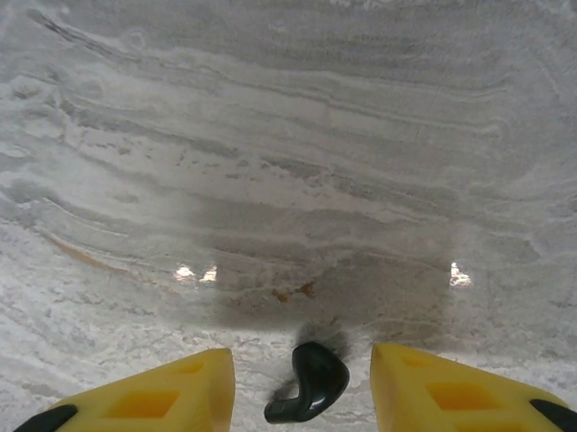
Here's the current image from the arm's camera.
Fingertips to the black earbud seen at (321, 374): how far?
0.3 inches
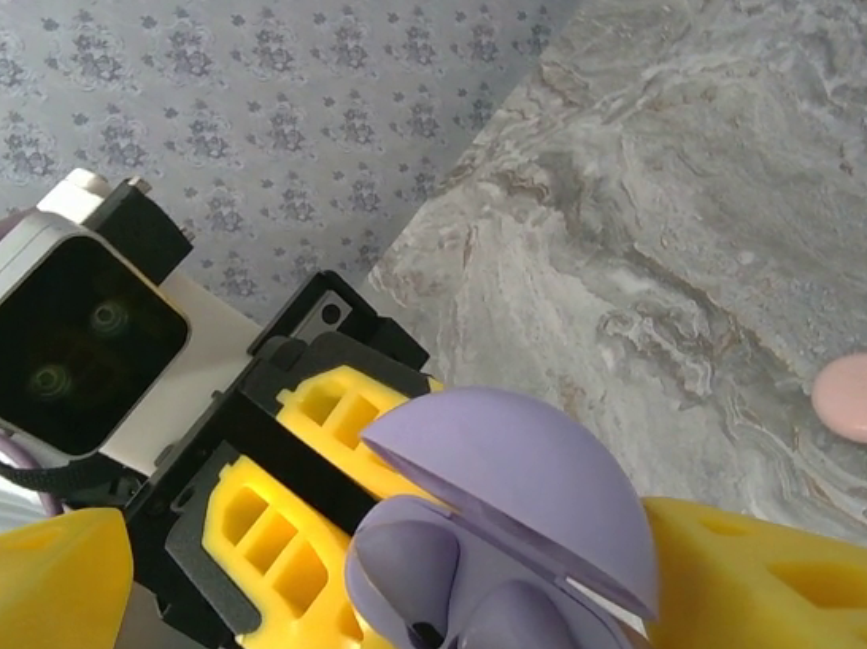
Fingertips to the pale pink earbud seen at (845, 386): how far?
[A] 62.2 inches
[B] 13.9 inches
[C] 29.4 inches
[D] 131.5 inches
B
